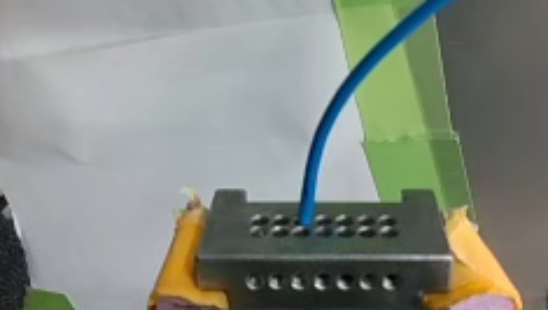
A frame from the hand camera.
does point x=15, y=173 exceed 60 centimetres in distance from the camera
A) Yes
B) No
B
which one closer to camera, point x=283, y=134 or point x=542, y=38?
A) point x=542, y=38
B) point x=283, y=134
A
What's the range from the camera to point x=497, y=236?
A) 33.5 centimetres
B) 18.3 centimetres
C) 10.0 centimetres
A
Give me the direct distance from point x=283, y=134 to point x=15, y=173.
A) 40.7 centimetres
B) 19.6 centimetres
B
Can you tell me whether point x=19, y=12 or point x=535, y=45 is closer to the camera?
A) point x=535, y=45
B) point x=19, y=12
A
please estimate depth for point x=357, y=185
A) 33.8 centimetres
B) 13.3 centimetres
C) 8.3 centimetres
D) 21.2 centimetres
A
